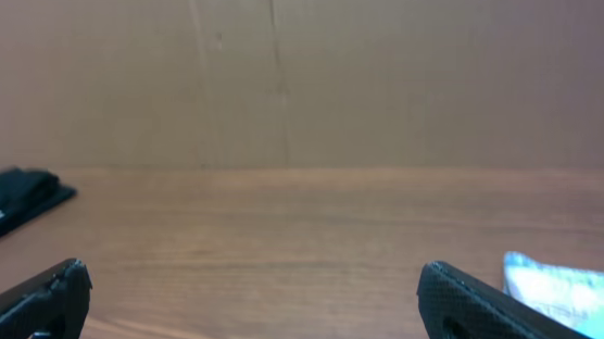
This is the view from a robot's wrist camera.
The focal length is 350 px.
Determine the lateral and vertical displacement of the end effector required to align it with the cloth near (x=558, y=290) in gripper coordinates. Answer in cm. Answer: Right 26.7 centimetres / down 16.9 centimetres.
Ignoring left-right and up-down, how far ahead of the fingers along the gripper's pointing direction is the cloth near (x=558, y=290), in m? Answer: 0.158 metres.
